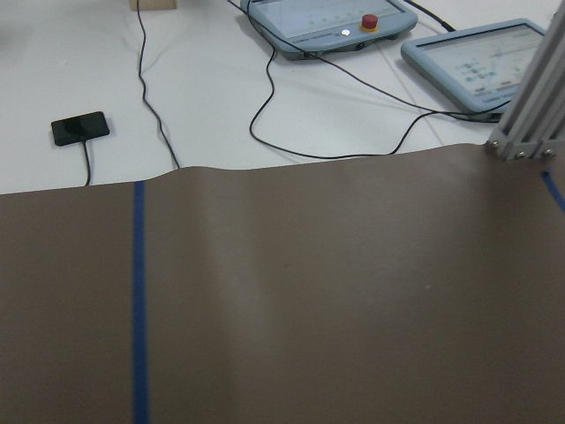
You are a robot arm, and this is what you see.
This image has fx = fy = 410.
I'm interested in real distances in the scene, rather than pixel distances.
Euclidean the spot at <516, 26>–the spot at <437, 157>: 44.0cm
estimated depth of the spot at <437, 157>: 40.0cm
range the spot at <353, 128> to the spot at <362, 382>: 34.0cm
camera range to the spot at <422, 389>: 28.3cm
the spot at <362, 382> distance from lens: 28.5cm
camera range gap the spot at <516, 26> over the spot at <353, 128>: 13.9cm
